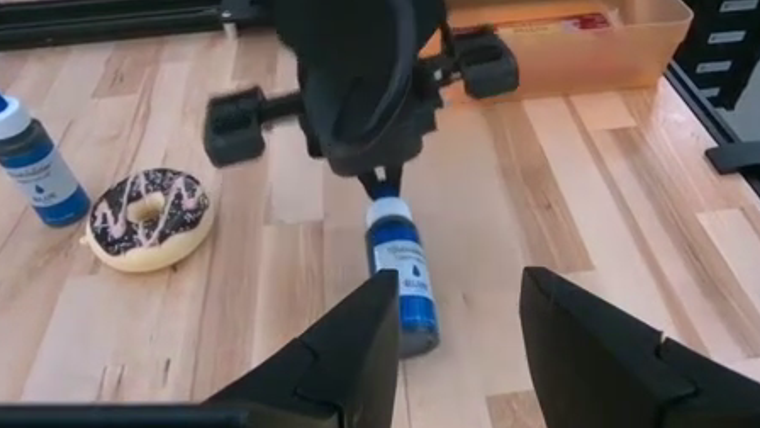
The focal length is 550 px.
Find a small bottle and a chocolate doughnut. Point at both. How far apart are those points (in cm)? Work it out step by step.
Small bottle: at (22, 148), depth: about 35.6 cm
Chocolate doughnut: at (150, 221), depth: about 36.7 cm
Difference across the image: about 9.3 cm
Depth difference = 36.7 - 35.6 = 1.1 cm
Distance = sqrt(difference across the image^2 + depth difference^2) = sqrt(9.3^2 + 1.1^2) = 9.4 cm
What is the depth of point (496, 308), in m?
0.34
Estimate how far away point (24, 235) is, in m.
0.40
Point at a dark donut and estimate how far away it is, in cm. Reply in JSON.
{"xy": [119, 235], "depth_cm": 35.5}
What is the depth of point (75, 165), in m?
0.45
